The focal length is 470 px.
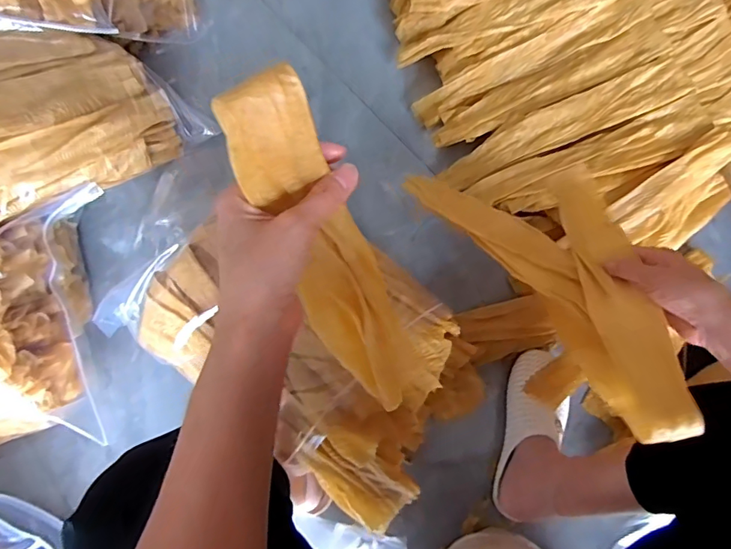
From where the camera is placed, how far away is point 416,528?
2.230 feet

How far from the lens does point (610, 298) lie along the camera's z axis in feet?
1.50

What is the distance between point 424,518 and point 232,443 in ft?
1.75

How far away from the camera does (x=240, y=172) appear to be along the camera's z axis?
0.830 feet

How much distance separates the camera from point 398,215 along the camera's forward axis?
80.3cm

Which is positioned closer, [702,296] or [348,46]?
[702,296]

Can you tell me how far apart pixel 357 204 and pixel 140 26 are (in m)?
0.51

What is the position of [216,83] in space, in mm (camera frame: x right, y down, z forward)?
(-273, -350, 869)

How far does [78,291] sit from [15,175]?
184 mm

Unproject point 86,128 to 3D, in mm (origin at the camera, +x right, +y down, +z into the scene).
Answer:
(-399, -208, 678)

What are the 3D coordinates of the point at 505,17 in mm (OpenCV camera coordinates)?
(236, -435, 802)

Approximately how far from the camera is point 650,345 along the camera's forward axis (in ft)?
1.35

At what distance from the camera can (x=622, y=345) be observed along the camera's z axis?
1.387 ft

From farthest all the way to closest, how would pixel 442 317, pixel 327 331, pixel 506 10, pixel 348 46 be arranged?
pixel 348 46 → pixel 506 10 → pixel 442 317 → pixel 327 331

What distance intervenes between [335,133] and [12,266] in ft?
1.74

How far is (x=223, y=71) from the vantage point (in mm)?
871

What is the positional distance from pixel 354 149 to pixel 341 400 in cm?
48.5

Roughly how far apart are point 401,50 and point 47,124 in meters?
0.57

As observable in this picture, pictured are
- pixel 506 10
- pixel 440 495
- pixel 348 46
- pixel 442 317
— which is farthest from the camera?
pixel 348 46

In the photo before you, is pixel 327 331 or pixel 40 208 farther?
pixel 40 208

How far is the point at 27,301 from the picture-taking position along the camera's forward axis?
661 millimetres

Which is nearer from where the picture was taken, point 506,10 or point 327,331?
point 327,331

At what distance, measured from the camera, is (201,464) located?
0.24 m
